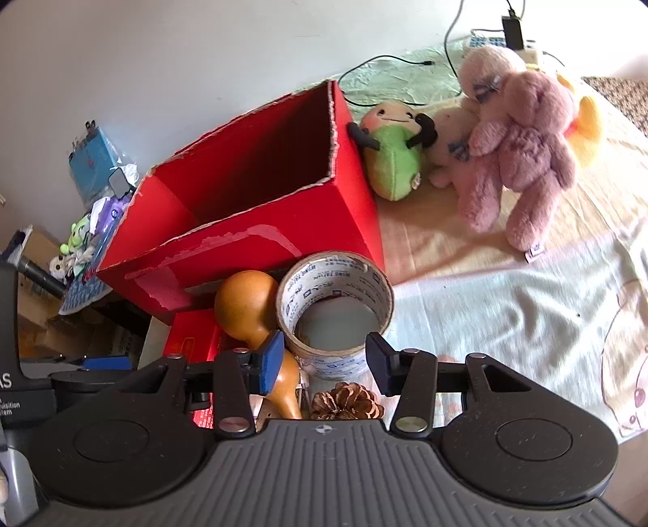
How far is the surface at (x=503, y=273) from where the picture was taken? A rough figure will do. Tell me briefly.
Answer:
I'd estimate 22 centimeters.
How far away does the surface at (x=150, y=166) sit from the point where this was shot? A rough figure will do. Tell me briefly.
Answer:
That's 82 centimeters.
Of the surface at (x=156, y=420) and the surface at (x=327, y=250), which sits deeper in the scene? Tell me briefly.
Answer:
Probably the surface at (x=327, y=250).
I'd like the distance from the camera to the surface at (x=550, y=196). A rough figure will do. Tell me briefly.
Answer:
Looks like 18 centimeters.
